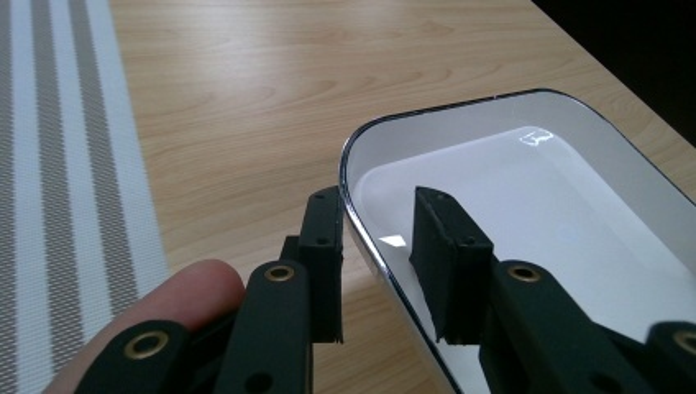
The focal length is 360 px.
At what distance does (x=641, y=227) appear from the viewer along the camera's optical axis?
171 millimetres

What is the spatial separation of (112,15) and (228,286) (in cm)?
29.3

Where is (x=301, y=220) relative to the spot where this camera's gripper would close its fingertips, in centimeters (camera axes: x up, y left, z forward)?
(-0.6, 3.7, 9.4)

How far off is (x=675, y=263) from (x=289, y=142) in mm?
215

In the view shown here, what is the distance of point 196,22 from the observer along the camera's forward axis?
285mm

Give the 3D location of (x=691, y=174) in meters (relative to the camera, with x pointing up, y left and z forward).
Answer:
(0.021, -0.316, 0.325)

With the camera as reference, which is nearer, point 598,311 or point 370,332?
point 598,311

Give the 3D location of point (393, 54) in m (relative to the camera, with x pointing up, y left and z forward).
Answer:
(0.129, -0.041, 0.322)

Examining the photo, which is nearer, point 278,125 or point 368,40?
point 278,125

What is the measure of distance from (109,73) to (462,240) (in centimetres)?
26.2

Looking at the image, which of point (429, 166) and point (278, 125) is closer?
point (429, 166)

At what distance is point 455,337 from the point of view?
0.253 feet

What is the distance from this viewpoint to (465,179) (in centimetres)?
17.3

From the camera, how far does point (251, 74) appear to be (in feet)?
0.872

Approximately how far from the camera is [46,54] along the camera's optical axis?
23.2 cm

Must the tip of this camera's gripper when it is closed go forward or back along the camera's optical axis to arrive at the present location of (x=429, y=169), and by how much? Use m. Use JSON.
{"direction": "forward", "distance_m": 0.058}

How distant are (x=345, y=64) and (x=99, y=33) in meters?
0.182

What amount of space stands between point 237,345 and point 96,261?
157 mm

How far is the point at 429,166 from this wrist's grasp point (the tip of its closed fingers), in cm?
7.0

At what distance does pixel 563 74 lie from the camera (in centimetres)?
37.4

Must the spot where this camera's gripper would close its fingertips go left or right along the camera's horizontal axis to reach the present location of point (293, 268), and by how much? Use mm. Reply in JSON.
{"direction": "left", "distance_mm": 21}

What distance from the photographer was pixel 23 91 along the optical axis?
0.213 metres

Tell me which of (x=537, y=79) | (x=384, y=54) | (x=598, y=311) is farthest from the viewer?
(x=537, y=79)

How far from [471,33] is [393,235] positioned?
0.323 m

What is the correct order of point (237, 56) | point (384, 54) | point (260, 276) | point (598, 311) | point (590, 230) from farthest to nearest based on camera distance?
point (384, 54) > point (237, 56) > point (590, 230) > point (598, 311) > point (260, 276)

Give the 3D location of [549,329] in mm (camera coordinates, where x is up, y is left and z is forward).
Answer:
(-20, -31, 54)

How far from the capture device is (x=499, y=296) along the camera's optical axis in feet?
0.206
